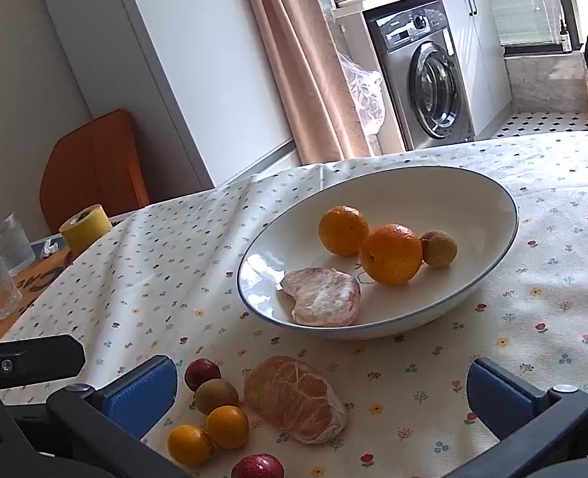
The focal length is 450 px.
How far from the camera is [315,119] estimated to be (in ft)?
4.409

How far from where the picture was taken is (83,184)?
1279mm

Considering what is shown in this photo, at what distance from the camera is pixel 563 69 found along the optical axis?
2230 millimetres

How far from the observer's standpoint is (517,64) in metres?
2.409

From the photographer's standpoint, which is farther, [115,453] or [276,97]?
[276,97]

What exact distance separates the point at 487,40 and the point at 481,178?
2.396 m

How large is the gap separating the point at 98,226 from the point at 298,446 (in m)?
0.544

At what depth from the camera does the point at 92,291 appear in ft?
1.683

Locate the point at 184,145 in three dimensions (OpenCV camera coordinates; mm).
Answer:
(-289, -244, 1156)

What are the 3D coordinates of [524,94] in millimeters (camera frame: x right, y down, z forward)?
(1427, -915, 2480)

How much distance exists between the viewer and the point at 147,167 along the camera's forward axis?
131.6 centimetres

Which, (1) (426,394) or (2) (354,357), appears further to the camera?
(2) (354,357)

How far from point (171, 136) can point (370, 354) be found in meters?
1.033

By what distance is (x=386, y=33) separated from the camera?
1.602 m

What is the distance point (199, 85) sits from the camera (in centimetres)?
112.3

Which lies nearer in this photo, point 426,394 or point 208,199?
point 426,394

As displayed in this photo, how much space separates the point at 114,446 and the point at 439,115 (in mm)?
2040

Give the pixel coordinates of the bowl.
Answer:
[478, 271]
